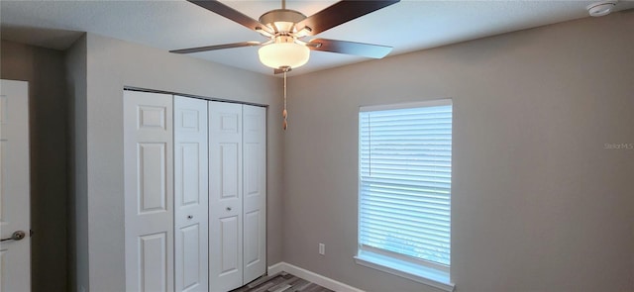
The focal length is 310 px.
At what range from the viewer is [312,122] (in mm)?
3350

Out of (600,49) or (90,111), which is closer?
(600,49)

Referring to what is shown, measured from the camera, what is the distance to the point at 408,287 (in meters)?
2.67

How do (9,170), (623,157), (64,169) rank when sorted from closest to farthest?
(623,157)
(9,170)
(64,169)

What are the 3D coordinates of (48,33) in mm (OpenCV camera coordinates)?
(-1896, -796, 2188)

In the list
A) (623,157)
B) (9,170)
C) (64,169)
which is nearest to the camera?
(623,157)

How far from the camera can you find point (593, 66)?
1904 mm

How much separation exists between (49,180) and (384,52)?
283 centimetres

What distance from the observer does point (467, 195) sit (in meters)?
2.38

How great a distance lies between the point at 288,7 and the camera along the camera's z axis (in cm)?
175

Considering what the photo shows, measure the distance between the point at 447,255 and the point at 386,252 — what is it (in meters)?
0.54

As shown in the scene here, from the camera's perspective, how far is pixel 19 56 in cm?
239

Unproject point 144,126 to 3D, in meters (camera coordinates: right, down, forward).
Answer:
(-1.40, -0.16, 2.51)

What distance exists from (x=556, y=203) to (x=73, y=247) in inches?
141

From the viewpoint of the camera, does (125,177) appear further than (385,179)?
No

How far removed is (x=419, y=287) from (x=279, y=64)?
87.3 inches

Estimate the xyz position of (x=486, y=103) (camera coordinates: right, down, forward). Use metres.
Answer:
(1.25, -0.31, 2.29)

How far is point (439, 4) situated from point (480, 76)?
84 cm

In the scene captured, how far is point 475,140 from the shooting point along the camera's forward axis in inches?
92.0

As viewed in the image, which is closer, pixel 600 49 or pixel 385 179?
pixel 600 49

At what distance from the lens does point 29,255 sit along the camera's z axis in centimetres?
225

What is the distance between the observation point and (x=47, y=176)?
2543 millimetres

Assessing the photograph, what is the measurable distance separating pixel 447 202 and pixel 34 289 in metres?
3.42
